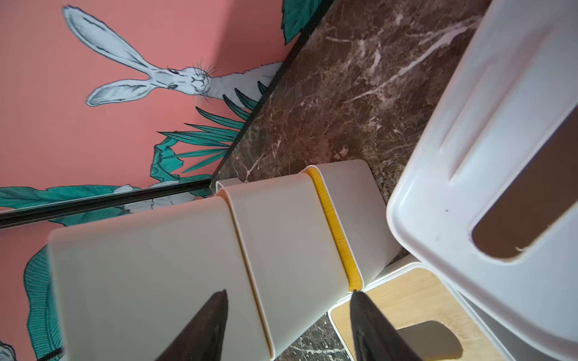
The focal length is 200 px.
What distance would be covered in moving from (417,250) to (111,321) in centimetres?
19.4

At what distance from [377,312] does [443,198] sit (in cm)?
10.1

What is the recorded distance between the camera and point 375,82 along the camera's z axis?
0.241 metres

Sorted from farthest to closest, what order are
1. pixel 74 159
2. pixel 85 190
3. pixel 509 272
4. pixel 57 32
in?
pixel 85 190 > pixel 74 159 > pixel 57 32 > pixel 509 272

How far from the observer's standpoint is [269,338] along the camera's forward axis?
0.453 ft

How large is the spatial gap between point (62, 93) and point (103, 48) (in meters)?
0.110

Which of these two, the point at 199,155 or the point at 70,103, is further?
the point at 199,155

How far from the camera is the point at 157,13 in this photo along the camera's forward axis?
247mm

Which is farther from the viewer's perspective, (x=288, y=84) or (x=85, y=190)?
(x=85, y=190)

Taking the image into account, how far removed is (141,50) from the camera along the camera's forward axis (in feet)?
0.940

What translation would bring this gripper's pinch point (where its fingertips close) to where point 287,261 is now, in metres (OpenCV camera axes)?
(0.001, 0.007, 0.070)

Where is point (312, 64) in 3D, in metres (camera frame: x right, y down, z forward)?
(0.040, -0.173, 0.308)

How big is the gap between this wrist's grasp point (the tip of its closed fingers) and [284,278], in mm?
65

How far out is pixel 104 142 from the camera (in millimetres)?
437

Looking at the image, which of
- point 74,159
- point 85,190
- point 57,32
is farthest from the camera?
point 85,190

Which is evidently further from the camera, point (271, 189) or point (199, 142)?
point (199, 142)

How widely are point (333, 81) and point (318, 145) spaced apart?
0.293ft

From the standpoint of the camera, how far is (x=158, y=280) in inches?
4.52

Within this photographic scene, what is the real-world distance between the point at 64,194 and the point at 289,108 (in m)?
0.693

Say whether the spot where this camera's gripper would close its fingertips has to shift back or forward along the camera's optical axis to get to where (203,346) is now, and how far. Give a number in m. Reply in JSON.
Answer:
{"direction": "back", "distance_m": 0.030}

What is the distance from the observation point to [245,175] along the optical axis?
55.4 centimetres

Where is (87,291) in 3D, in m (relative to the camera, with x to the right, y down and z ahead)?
(-0.096, 0.048, 0.097)

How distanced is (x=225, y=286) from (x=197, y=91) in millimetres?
369

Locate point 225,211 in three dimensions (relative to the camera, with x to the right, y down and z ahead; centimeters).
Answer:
(-4.5, 1.8, 14.9)

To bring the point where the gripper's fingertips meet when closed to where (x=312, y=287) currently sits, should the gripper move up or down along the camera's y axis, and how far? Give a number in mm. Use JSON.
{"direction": "down", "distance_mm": 30}

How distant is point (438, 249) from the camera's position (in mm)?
145

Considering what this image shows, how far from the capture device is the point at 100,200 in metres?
0.661
